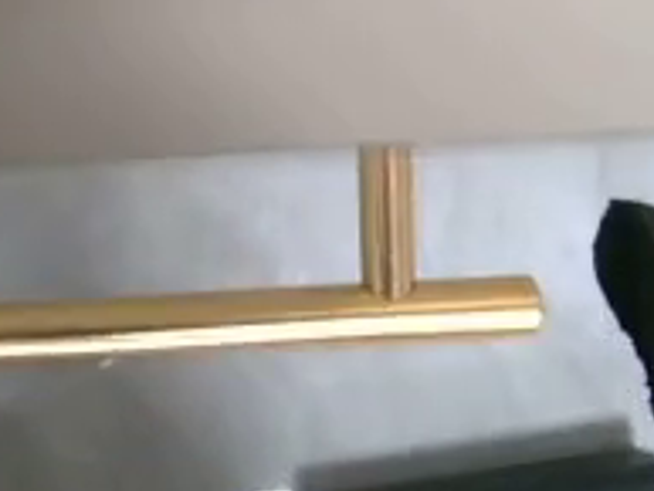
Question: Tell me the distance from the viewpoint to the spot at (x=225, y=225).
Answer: about 640 mm

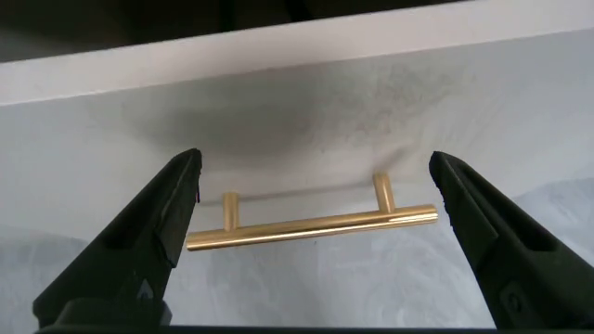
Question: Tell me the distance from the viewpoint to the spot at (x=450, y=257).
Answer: about 576 mm

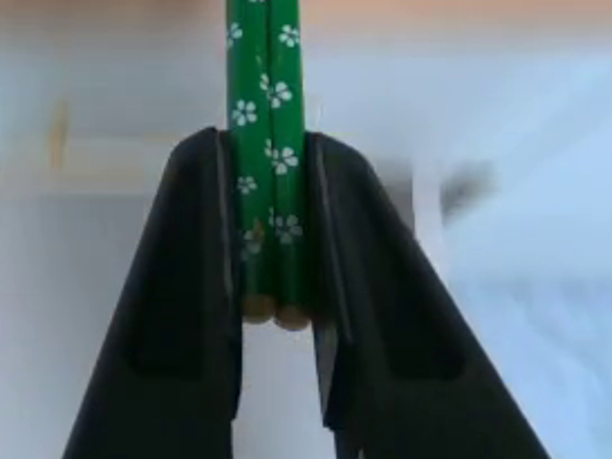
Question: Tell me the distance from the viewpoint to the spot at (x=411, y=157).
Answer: about 463 mm

